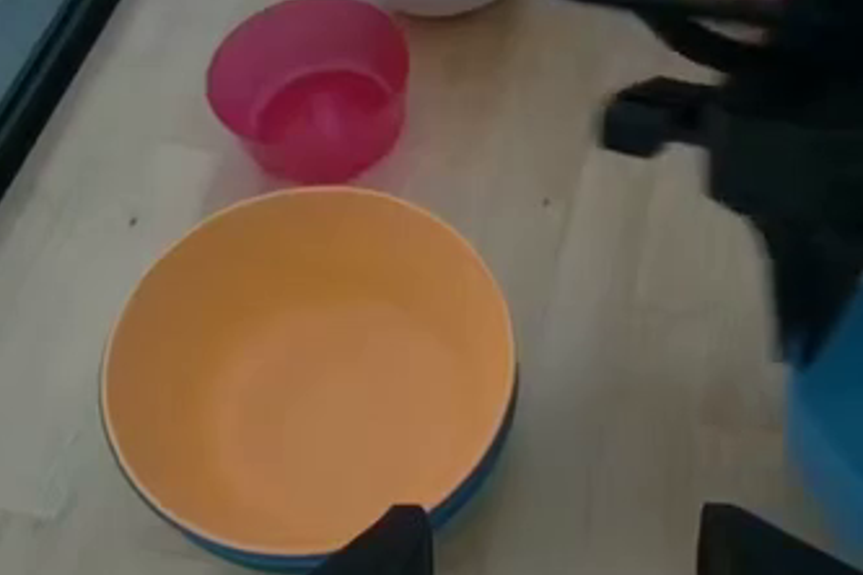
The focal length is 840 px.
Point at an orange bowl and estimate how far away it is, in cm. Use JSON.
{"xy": [312, 353], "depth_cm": 39.9}
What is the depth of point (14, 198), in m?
0.502
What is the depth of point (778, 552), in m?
0.090
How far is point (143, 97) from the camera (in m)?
0.531
